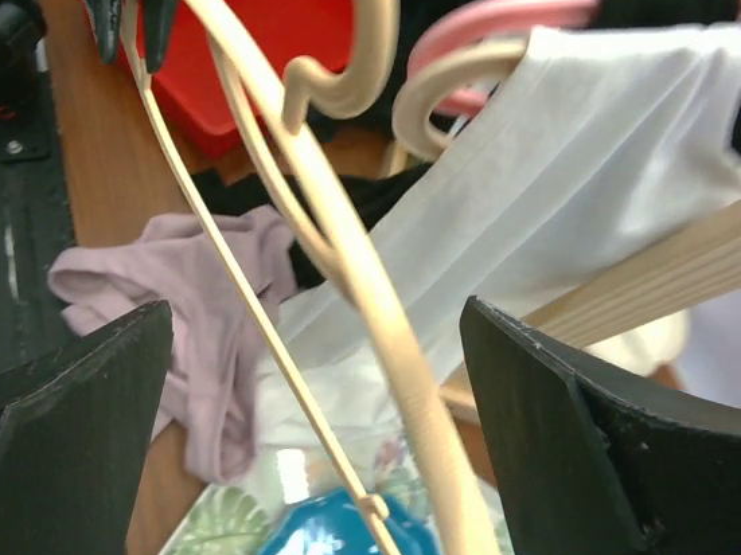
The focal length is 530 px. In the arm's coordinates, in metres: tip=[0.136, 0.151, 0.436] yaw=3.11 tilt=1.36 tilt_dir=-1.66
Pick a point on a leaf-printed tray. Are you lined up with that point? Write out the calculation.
Leaf-printed tray: pixel (231, 520)
Where the gripper would land if lowered straight down: (217, 451)
Offset right in the picture ≈ 0.023 m
Offset up in the picture ≈ -0.054 m
Picture right, in the arm's axes = (cos(yaw), sin(yaw)) = (cos(3.11), sin(3.11)) = (-1.000, 0.032)
Picture up, in the arm's axes = (-sin(yaw), cos(yaw)) = (-0.032, -1.000)
Move = offset right × picture right + offset up × picture up = 0.023 × (-1.000, 0.032) + (-0.054) × (-0.032, -1.000) = (-0.021, 0.055) m
New position = tip + move = (0.136, 0.151) + (-0.021, 0.055) = (0.115, 0.206) m
Length of the move = √((-0.021)² + 0.055²) = 0.059 m
Lined up (within 0.02 m)? 0.059 ≥ 0.02, so no
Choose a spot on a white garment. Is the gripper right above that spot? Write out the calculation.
White garment: pixel (596, 151)
Where the gripper would land if lowered straight down: (217, 451)
Offset right in the picture ≈ 0.132 m
Offset up in the picture ≈ 0.093 m
Picture right, in the arm's axes = (cos(yaw), sin(yaw)) = (cos(3.11), sin(3.11)) = (-1.000, 0.032)
Picture up, in the arm's axes = (-sin(yaw), cos(yaw)) = (-0.032, -1.000)
Move = offset right × picture right + offset up × picture up = 0.132 × (-1.000, 0.032) + 0.093 × (-0.032, -1.000) = (-0.135, -0.089) m
New position = tip + move = (0.136, 0.151) + (-0.135, -0.089) = (0.001, 0.062) m
Length of the move = √((-0.135)² + (-0.089)²) = 0.162 m
Lined up (within 0.02 m)? 0.162 ≥ 0.02, so no
